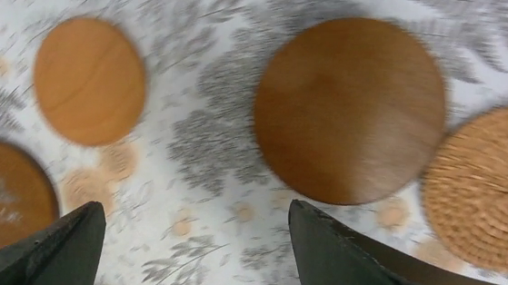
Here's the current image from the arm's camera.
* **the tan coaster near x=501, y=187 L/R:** Right.
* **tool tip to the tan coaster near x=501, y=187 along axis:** 4.9 cm.
